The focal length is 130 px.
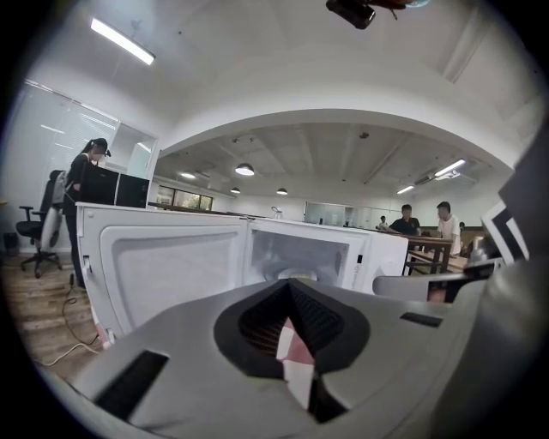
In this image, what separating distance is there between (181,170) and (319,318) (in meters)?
4.792

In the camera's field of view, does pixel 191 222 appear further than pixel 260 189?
No

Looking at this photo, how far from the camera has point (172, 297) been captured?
16.5 cm

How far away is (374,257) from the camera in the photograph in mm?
245

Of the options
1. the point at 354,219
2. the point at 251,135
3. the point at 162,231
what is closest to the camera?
the point at 162,231

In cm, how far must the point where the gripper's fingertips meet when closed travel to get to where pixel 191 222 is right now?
18.4

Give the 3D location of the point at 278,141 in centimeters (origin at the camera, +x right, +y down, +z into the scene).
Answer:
(-6.5, -172.2, 272.8)

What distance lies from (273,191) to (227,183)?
1.576m

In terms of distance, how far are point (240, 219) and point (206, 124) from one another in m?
1.956

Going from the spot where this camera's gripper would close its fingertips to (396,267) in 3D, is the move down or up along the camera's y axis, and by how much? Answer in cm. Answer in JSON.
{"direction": "down", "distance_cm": 5.9}

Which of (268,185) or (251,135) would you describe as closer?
(251,135)

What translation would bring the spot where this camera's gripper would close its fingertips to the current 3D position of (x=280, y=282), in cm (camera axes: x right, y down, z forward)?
(-0.8, -0.1, -1.3)

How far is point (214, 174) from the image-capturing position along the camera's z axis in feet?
12.759

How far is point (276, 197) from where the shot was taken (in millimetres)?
4210

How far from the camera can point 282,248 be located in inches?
23.45

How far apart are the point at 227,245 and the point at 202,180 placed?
4.468 meters

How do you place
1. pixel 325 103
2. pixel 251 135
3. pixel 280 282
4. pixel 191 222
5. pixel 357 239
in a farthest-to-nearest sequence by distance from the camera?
pixel 251 135
pixel 325 103
pixel 357 239
pixel 191 222
pixel 280 282

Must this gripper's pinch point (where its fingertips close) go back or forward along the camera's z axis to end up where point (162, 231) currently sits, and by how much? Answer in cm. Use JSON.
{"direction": "forward", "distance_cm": 3.4}

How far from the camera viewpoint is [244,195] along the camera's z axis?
4280 millimetres

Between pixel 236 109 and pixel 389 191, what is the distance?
4.851m

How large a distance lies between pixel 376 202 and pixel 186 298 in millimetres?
4838

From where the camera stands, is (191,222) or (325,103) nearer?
(191,222)

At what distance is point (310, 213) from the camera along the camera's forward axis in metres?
4.113

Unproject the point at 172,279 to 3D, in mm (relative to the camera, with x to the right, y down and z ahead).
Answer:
(-182, 105, 168)

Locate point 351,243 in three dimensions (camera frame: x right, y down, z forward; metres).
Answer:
(0.169, 0.064, 0.288)

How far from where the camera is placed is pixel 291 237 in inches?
23.04

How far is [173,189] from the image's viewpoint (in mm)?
3466
